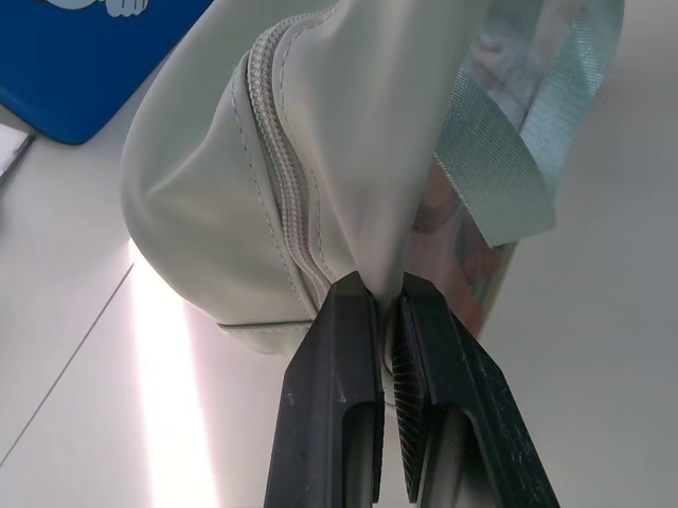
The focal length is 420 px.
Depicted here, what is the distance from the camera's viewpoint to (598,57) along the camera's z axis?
0.547 ft

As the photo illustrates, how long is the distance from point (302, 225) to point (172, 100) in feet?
0.172

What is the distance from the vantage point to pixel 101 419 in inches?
9.22

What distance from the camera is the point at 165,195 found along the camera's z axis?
0.111 m

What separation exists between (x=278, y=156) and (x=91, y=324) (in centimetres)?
24.0

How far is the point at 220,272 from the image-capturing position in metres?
0.127

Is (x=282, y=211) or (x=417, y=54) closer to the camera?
(x=417, y=54)

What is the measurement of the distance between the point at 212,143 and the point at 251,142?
11 mm

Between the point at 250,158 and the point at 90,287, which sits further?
the point at 90,287

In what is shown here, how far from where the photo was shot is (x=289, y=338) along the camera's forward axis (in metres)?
0.145

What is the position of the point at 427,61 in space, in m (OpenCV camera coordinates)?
(0.016, -0.035, 0.075)

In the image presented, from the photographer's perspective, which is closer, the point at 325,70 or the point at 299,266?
the point at 325,70

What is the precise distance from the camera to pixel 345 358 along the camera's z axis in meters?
0.067

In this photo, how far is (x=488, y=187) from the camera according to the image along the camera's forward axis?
120 millimetres

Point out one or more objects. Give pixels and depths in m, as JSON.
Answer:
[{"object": "zipper", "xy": [291, 201], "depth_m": 0.100}]

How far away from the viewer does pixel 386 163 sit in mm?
78

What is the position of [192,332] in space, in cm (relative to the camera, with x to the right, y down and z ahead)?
(-8.7, 4.6, 24.6)

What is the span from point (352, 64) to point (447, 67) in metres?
0.019
